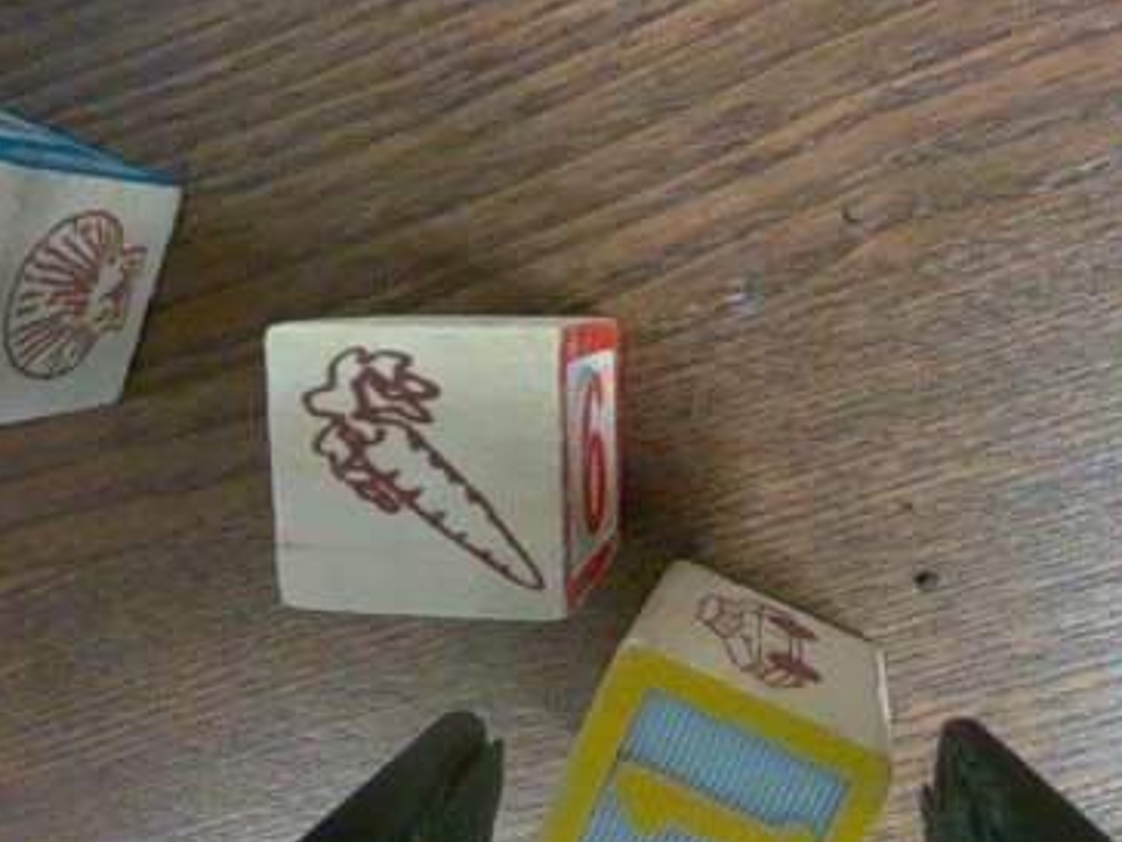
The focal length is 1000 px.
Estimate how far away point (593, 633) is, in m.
0.135
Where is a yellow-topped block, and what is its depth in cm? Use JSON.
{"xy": [732, 760], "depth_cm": 10.0}
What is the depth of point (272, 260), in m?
0.135
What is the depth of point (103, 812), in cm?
14.8
